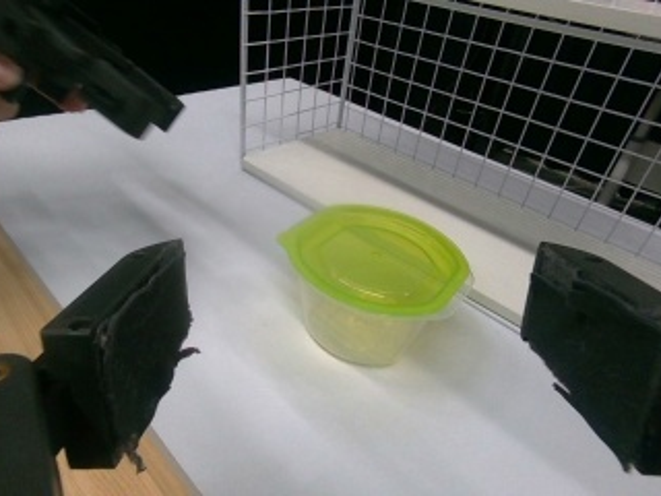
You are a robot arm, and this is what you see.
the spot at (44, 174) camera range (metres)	0.41
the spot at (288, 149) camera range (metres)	0.49
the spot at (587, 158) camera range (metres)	0.48
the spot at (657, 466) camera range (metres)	0.07
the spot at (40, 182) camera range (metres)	0.40
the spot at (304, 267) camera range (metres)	0.25
